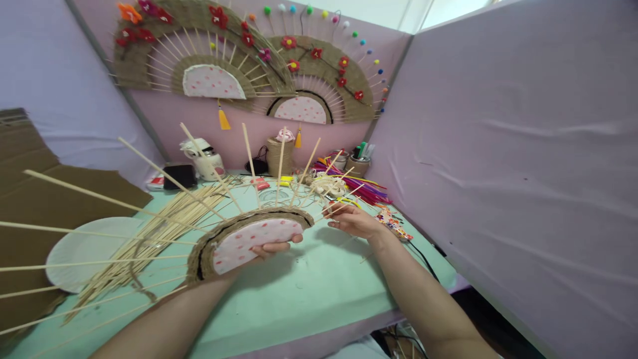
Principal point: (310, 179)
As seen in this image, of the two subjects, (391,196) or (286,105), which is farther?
(391,196)

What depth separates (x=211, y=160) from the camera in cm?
51.7

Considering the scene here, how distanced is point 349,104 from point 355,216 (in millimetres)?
487

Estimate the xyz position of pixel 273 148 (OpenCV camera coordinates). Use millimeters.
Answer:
(-130, -141, 546)

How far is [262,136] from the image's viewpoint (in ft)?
1.778

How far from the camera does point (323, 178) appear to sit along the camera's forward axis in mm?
576

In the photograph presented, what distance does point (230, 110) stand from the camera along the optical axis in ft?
1.613

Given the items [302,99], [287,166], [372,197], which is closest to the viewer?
[302,99]

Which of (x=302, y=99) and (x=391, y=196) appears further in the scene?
(x=391, y=196)

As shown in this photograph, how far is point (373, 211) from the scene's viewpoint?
0.523 metres

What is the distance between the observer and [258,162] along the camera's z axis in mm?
652

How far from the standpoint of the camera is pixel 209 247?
0.671 feet

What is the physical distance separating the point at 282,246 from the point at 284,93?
521mm

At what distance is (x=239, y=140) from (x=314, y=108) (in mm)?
293

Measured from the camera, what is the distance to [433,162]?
41.9 centimetres

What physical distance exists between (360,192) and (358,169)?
0.146 metres

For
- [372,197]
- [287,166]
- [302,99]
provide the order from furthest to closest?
1. [287,166]
2. [372,197]
3. [302,99]

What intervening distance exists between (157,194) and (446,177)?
81.3 centimetres

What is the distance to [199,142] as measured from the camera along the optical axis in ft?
1.567

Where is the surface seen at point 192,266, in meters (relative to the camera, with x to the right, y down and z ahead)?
(-0.156, 0.152, 0.207)

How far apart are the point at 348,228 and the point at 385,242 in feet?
0.260

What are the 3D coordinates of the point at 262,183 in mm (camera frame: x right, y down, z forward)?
(-180, 22, 581)
